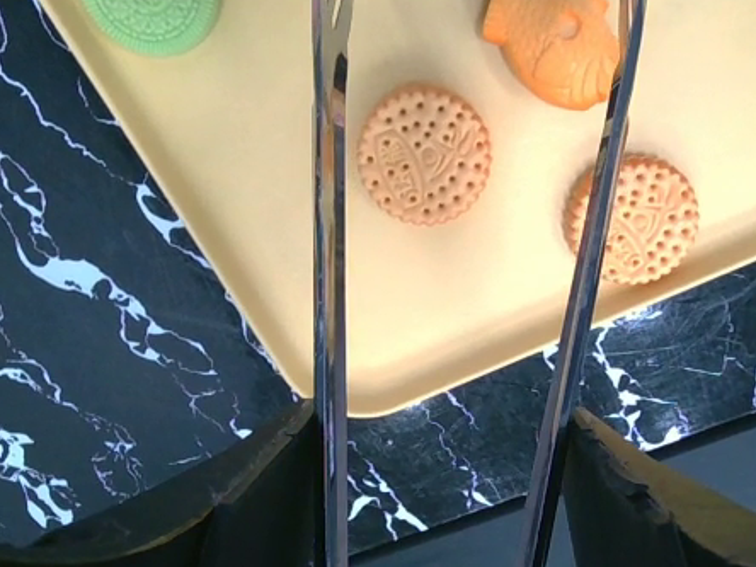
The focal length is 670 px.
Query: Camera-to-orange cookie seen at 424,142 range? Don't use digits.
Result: Nine inches
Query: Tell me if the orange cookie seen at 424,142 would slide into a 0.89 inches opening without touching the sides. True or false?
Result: False
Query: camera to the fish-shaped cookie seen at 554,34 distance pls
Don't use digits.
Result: Eight inches
